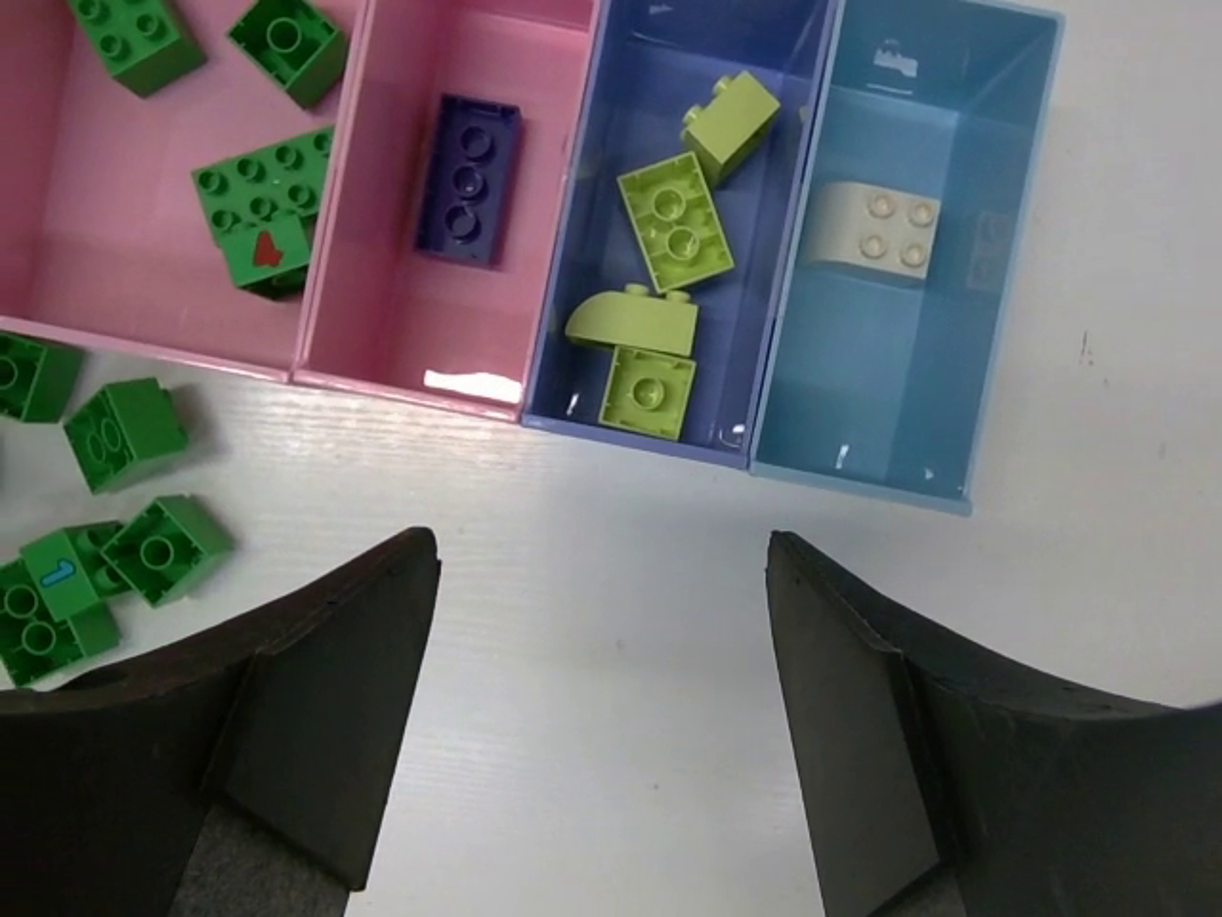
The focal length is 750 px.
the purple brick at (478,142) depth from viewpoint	29.7 cm
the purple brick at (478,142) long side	6.3 cm
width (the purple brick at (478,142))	3.3 cm
